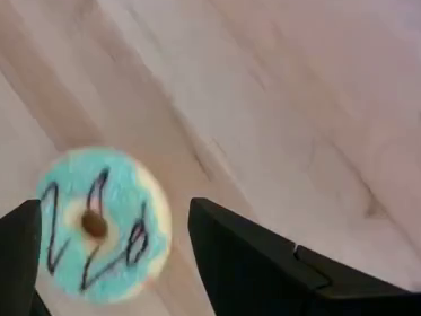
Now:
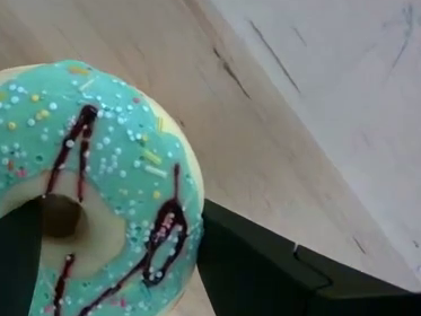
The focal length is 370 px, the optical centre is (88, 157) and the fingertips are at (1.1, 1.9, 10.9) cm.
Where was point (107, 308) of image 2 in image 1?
[108, 275]
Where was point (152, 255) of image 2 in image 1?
[130, 248]
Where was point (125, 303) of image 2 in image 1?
[117, 274]
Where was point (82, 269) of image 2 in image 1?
[100, 252]
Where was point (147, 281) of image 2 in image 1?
[127, 263]
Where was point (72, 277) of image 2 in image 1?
[96, 256]
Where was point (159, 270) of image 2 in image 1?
[134, 258]
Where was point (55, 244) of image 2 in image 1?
[91, 238]
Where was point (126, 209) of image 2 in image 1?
[119, 220]
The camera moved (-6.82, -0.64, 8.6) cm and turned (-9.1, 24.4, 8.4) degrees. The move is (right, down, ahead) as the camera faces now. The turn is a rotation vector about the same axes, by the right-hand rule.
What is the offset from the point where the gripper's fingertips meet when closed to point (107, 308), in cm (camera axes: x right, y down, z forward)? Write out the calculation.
In image 1: (108, 275)
Lens distortion: small
Corrected for the turn = (108, 275) rotated by (9.1, -24.4, -8.4) degrees = (-40, 225)
Shift in x = -40 - 107 = -147 px
Pixels from centre = -40 - 88 = -128 px
Depth = (focal length * move right - pixels from centre * move ahead) / shift = (370 * (-6.82) - (-128) * 8.6) / (-147) = (-2523.4 - (-1100.8)) / (-147) = -1422.6 / (-147) = 9.7 cm
Right of the camera = (x - centre x) * depth / focal length = (107 - 88) * 9.7 / 370 = 0.5 cm
Down from the camera = (y - centre y) * depth / focal length = (308 - 157) * 9.7 / 370 = 4.0 cm
From the fingertips = (right, down, depth) - fingertips = (0.5, 4.0, 9.7) - (1.1, 1.9, 10.9) = (-0.6, 2.1, -1.2) cm
Is that point where the fingertips would close? maybe
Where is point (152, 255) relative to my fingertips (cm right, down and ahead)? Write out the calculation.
In image 1: (130, 248)
Lens distortion: small
Corrected for the turn = (130, 248) rotated by (9.1, -24.4, -8.4) degrees = (-21, 194)
Shift in x = -21 - 152 = -173 px
Pixels from centre = -21 - 88 = -109 px
Depth = (focal length * move right - pixels from centre * move ahead) / shift = (370 * (-6.82) - (-109) * 8.6) / (-173) = (-2523.4 - (-937.4)) / (-173) = -1586 / (-173) = 9.2 cm
Right of the camera = (x - centre x) * depth / focal length = (152 - 88) * 9.2 / 370 = 1.6 cm
Down from the camera = (y - centre y) * depth / focal length = (255 - 157) * 9.2 / 370 = 2.4 cm
From the fingertips = (right, down, depth) - fingertips = (1.6, 2.4, 9.2) - (1.1, 1.9, 10.9) = (0.5, 0.5, -1.7) cm
Is that point where the fingertips would close? yes
